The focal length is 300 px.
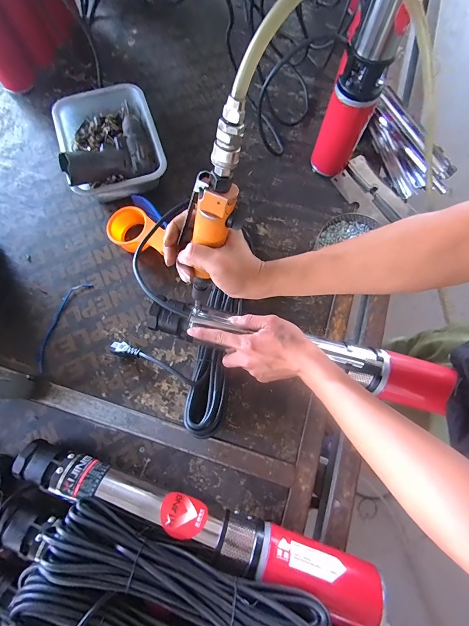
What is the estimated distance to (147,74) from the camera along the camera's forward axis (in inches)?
30.02

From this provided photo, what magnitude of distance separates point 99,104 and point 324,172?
0.507m

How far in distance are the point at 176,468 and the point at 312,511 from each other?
0.259 meters

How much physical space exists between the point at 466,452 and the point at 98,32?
3.986 ft

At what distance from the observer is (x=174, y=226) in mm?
334

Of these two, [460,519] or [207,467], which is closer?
[460,519]

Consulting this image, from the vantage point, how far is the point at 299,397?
0.520m

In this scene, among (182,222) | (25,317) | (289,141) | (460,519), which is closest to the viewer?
(460,519)

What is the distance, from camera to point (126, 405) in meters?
0.513

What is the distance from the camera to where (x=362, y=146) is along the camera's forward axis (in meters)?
0.687

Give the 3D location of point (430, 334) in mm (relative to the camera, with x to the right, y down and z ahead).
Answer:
(426, 46, 654)

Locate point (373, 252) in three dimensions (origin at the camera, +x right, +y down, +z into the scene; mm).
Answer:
(154, -66, 333)

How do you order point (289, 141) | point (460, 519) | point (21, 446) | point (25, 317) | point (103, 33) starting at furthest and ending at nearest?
point (103, 33), point (289, 141), point (25, 317), point (21, 446), point (460, 519)

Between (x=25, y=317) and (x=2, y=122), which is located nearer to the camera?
(x=25, y=317)

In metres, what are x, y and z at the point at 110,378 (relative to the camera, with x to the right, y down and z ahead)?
(-0.215, 0.115, 0.527)

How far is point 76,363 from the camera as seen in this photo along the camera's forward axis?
1.752ft

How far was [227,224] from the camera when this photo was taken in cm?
30.5

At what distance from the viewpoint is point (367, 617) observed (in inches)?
14.72

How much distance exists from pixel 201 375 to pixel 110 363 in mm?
177

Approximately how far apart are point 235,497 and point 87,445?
9.90 inches

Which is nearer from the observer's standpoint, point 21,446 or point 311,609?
point 311,609

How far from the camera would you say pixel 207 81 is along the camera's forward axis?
738 millimetres

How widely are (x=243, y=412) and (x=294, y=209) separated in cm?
42.0
